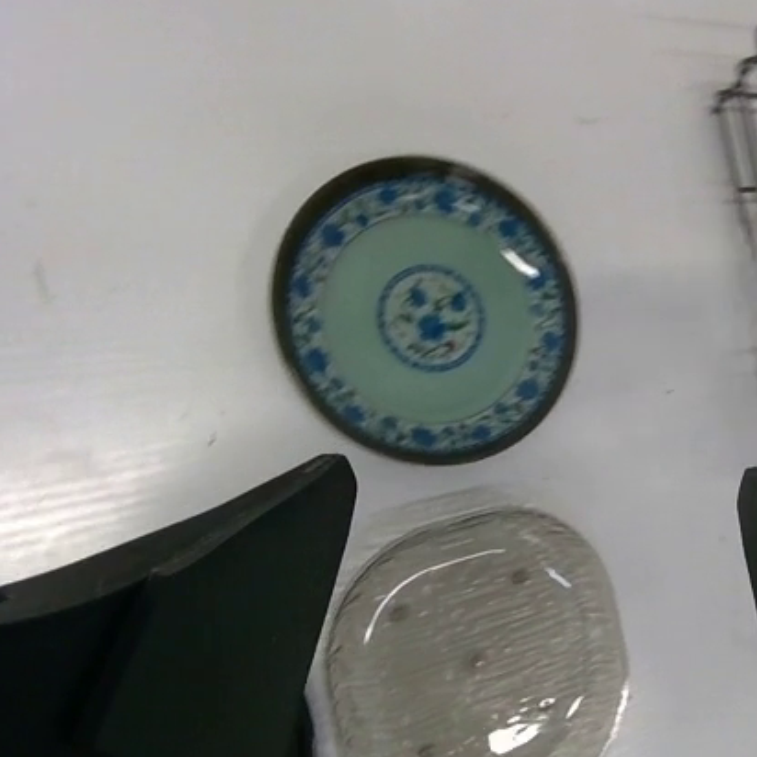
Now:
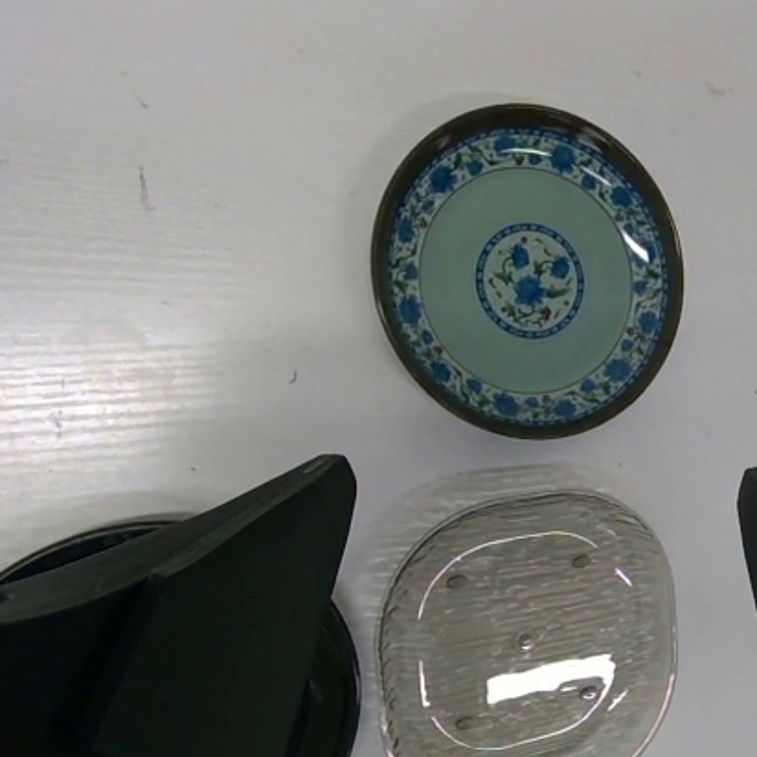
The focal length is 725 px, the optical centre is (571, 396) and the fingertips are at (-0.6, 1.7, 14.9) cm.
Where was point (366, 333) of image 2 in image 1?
[279, 389]
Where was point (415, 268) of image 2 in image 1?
[317, 320]
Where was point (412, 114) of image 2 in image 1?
[295, 180]
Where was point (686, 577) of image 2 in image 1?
[625, 580]
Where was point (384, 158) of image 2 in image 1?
[273, 224]
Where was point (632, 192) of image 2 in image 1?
[518, 222]
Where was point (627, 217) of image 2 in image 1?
[516, 247]
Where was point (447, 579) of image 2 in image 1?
[390, 613]
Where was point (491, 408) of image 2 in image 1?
[408, 442]
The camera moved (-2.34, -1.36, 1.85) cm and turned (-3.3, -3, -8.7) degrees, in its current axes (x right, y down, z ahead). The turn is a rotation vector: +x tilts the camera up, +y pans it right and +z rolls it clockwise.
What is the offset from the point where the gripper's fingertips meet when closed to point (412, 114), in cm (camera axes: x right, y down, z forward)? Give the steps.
In image 1: (295, 180)
Lens distortion: small
With the camera's turn undone = (295, 180) rotated by (3.3, 3, 8.7) degrees = (371, 101)
Disparity in x = 371 - 412 = -41 px
Pixels from centre = 371 - 571 = -200 px
Depth = (focal length * move right - pixels from centre * move ahead) / disparity = (725 * (-2.34) - (-200) * 1.85) / (-41) = (-1696.5 - (-370)) / (-41) = -1326.5 / (-41) = 32.4 cm
Right of the camera = (x - centre x) * depth / focal length = (412 - 571) * 32.4 / 725 = -7.1 cm
Down from the camera = (y - centre y) * depth / focal length = (114 - 396) * 32.4 / 725 = -12.6 cm
Offset = (right, down, depth) - fingertips = (-7.1, -12.6, 32.4) - (-0.6, 1.7, 14.9) = (-6.5, -14.3, 17.5) cm
If I closed now, would that point be between the fingertips? no
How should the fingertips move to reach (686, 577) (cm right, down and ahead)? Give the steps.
In image 1: (625, 580)
Lens distortion: small
With the camera's turn undone = (625, 580) rotated by (3.3, 3, 8.7) degrees = (637, 546)
Disparity in x = 637 - 686 = -49 px
Pixels from centre = 637 - 571 = 66 px
Depth = (focal length * move right - pixels from centre * move ahead) / disparity = (725 * (-2.34) - 66 * 1.85) / (-49) = (-1696.5 - 122.1) / (-49) = -1818.6 / (-49) = 37.1 cm
Right of the camera = (x - centre x) * depth / focal length = (686 - 571) * 37.1 / 725 = 5.9 cm
Down from the camera = (y - centre y) * depth / focal length = (577 - 396) * 37.1 / 725 = 9.3 cm
Offset = (right, down, depth) - fingertips = (5.9, 9.3, 37.1) - (-0.6, 1.7, 14.9) = (6.5, 7.6, 22.2) cm
If I closed now, would that point be between the fingertips? no
